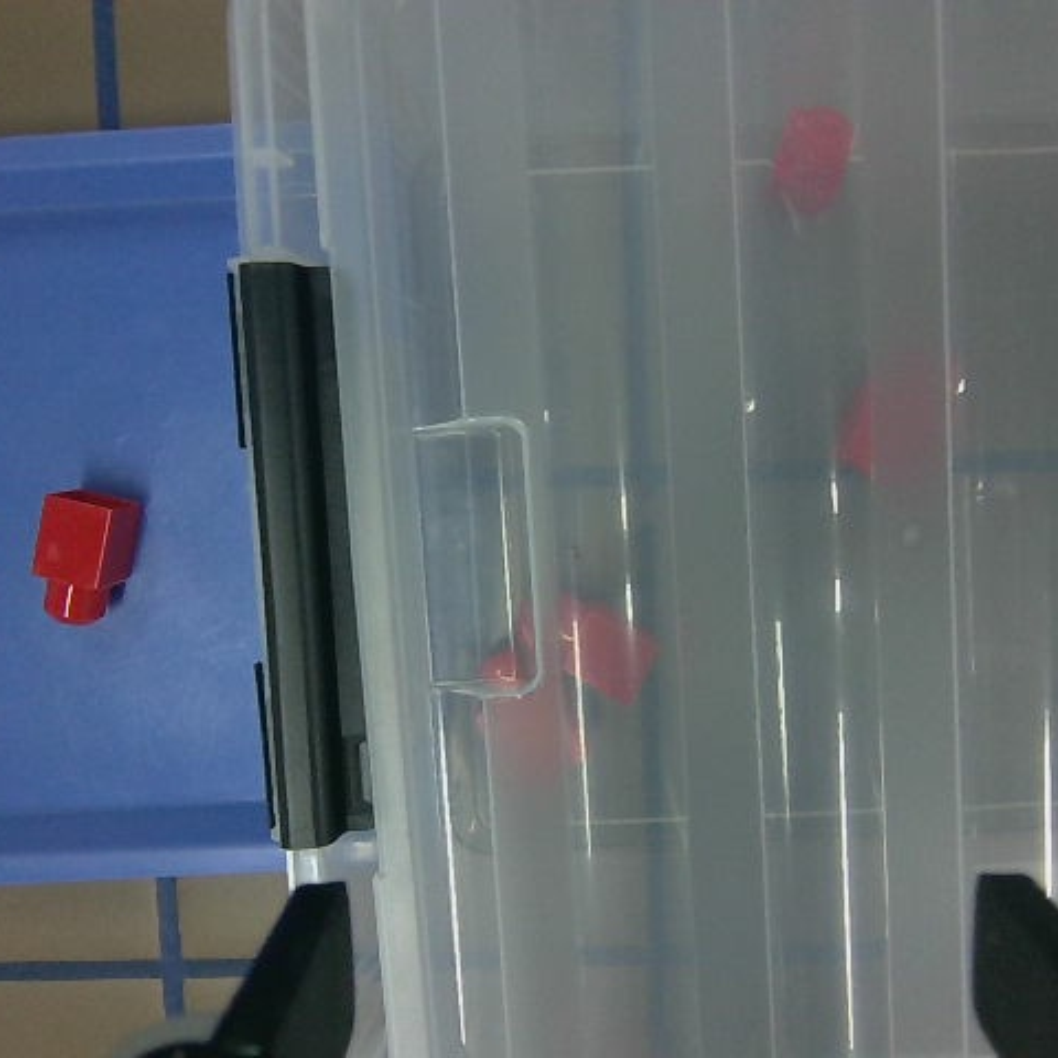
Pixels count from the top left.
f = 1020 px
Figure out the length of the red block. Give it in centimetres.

6.1 cm

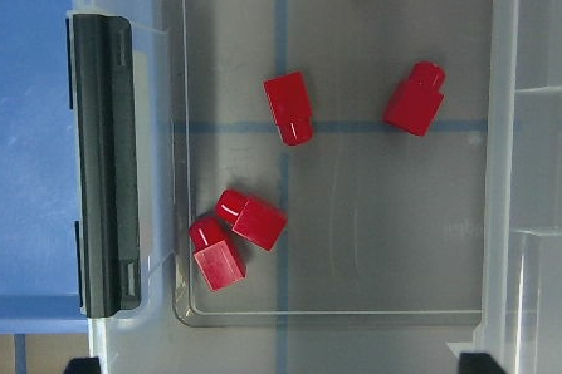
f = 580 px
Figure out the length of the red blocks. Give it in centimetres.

5.7 cm

